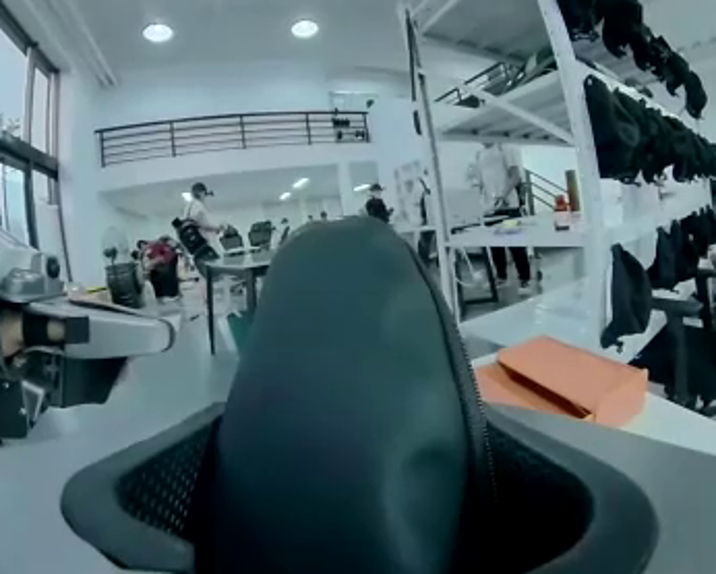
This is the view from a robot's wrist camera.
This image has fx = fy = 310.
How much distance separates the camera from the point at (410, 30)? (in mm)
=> 1001 millimetres
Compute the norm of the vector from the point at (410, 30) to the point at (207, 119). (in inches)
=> 223.4 inches
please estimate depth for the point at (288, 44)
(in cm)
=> 528.4 centimetres
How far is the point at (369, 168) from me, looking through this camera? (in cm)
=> 650.4 centimetres
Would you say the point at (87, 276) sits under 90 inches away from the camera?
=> no
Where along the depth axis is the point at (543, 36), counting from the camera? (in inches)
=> 40.4 inches
